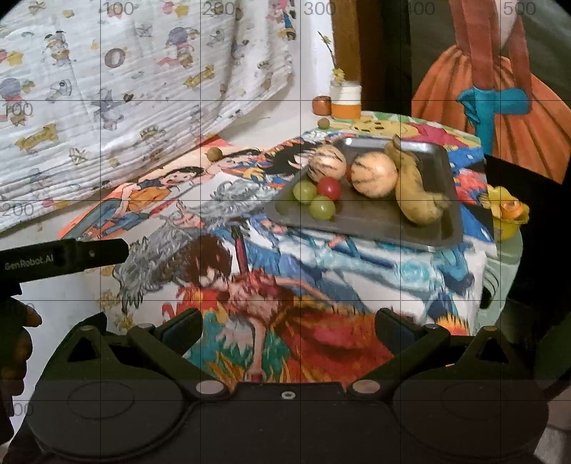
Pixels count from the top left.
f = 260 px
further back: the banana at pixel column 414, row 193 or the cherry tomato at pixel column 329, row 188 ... The cherry tomato
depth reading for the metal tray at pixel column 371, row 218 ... 27.0 cm
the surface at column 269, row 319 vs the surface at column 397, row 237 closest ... The surface at column 269, row 319
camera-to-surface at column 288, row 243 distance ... 25.2 cm
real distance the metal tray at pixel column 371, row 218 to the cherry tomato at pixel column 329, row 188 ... 5.8 cm
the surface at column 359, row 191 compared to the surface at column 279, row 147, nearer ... The surface at column 359, row 191
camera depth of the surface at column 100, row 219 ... 33.0 cm
